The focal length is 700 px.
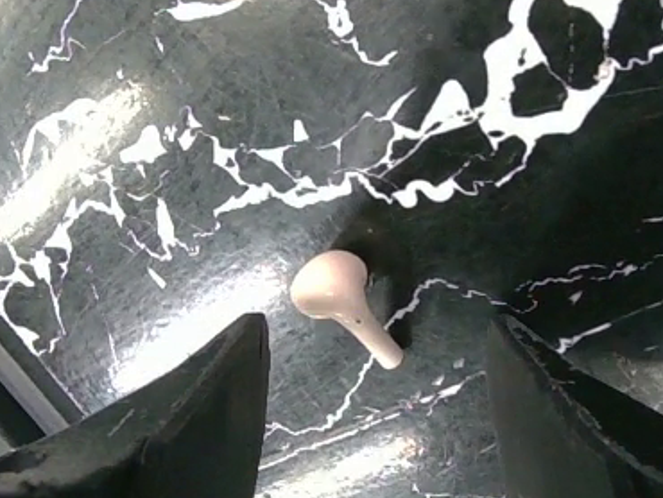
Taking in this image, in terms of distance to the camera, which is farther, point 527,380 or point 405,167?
point 405,167

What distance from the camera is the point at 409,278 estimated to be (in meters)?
0.154

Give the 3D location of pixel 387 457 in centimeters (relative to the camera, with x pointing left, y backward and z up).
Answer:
(-1.5, -18.0, -5.3)

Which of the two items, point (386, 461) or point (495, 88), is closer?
point (495, 88)

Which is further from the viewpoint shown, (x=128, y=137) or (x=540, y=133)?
(x=128, y=137)

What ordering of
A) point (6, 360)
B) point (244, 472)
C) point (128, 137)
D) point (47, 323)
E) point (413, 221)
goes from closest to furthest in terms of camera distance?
point (244, 472) → point (413, 221) → point (128, 137) → point (47, 323) → point (6, 360)

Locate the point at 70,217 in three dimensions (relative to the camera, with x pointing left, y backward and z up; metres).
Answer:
(0.069, -0.190, 0.008)

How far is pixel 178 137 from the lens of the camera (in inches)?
6.46

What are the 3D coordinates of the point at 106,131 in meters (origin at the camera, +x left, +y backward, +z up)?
(0.054, -0.172, 0.028)

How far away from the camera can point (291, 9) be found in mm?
139

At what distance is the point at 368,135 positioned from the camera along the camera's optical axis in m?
0.144

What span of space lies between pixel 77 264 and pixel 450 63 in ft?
0.393

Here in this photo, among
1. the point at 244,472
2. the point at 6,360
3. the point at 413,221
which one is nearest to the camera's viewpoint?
the point at 244,472

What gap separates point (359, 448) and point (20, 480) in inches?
4.94

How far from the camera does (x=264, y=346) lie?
147mm

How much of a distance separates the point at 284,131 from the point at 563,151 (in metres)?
0.059

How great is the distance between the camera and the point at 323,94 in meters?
0.144

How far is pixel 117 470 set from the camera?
0.073m

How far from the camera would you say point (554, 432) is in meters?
0.089

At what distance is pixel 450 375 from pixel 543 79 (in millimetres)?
71

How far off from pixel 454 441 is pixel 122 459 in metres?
0.108

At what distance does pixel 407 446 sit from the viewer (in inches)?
6.92

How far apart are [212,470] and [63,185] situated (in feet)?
0.358
